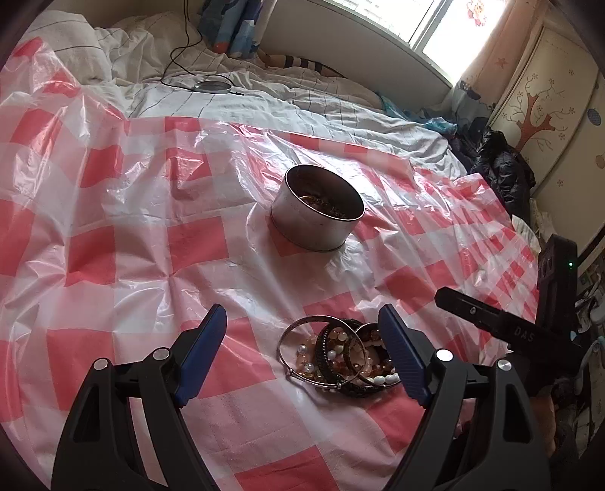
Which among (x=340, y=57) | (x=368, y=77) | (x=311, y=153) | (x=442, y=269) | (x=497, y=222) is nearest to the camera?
(x=442, y=269)

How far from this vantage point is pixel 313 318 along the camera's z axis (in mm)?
189

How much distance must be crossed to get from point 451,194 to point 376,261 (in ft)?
1.840

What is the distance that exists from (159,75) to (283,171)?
22.38 inches

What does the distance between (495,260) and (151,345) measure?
0.677 metres

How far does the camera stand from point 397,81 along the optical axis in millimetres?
979

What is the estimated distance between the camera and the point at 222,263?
0.192 metres

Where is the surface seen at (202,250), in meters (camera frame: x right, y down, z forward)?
(-0.089, 0.004, 0.195)

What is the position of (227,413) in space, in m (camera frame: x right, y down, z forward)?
(-0.045, 0.102, 0.110)

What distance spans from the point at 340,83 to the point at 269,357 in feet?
3.546

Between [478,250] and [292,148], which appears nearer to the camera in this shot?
[292,148]

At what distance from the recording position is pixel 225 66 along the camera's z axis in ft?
1.908

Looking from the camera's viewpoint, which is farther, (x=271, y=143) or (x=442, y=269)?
(x=271, y=143)

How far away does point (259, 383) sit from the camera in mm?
131

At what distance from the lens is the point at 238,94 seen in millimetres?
492

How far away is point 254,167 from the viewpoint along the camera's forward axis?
292 mm

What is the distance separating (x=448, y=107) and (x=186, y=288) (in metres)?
1.596

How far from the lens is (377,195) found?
0.370 meters

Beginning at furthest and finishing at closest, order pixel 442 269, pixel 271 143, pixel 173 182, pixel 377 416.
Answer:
1. pixel 271 143
2. pixel 442 269
3. pixel 173 182
4. pixel 377 416

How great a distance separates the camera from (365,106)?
85.4 cm

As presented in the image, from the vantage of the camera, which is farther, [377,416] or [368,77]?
[368,77]

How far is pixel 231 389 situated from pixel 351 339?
0.102m

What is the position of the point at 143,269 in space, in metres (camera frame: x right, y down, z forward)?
(-0.135, 0.021, 0.164)
